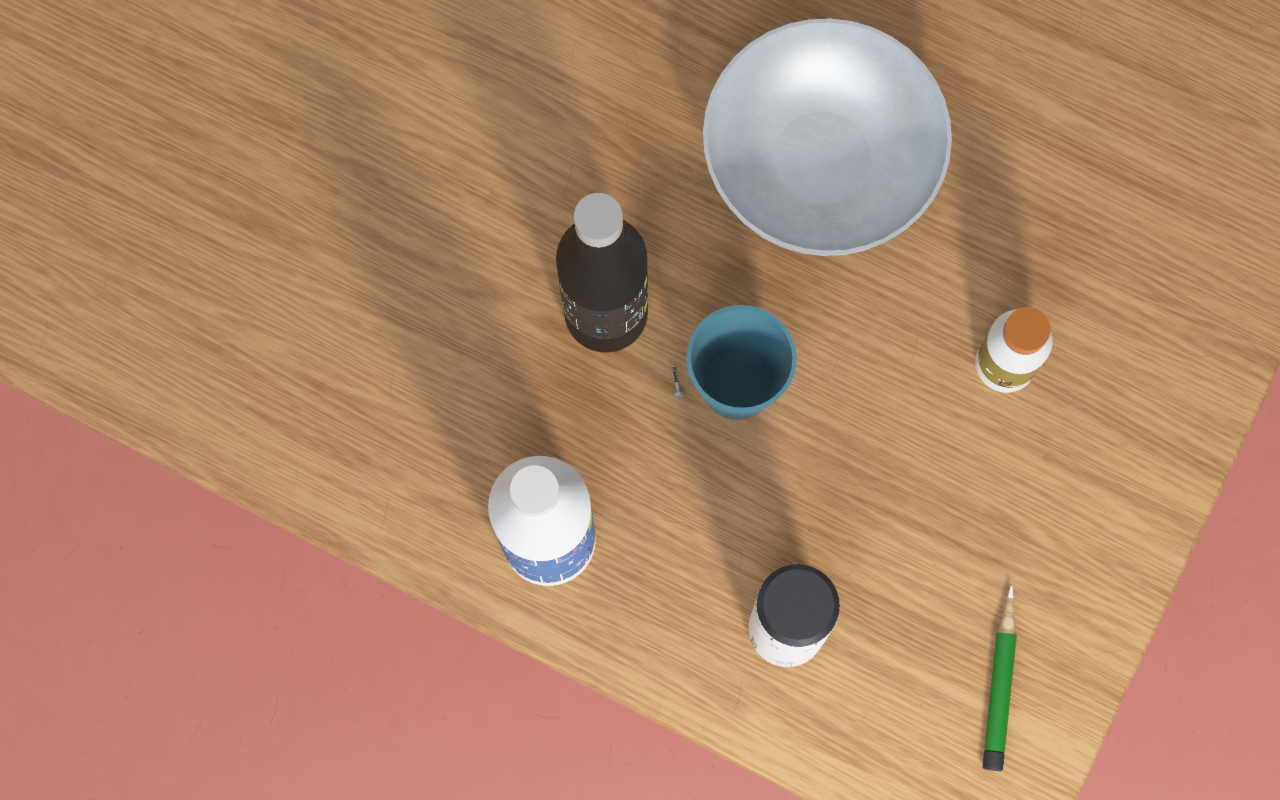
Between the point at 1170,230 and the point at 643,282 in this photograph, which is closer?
the point at 643,282

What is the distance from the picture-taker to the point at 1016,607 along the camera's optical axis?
5.132ft

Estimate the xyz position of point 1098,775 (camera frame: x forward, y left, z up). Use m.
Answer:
(2.180, -0.444, -0.363)

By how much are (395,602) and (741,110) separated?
2.586ft

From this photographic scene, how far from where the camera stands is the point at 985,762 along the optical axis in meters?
1.530

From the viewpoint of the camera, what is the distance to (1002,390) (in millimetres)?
1593

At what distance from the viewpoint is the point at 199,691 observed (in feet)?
7.228

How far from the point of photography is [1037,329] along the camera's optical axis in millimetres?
1506

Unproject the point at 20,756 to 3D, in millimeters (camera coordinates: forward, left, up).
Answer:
(2191, 602, -347)

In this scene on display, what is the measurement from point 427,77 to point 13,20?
31.0 cm

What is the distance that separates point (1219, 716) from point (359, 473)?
1005mm

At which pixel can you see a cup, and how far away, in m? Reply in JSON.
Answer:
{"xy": [741, 360], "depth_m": 1.600}

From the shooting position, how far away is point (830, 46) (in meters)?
1.623

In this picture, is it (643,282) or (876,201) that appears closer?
(643,282)

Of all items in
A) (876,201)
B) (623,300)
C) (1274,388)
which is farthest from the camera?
(1274,388)

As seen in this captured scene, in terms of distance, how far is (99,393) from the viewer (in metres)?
1.602

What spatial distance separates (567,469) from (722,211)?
28.1 centimetres

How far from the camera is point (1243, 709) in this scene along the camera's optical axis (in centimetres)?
219.3
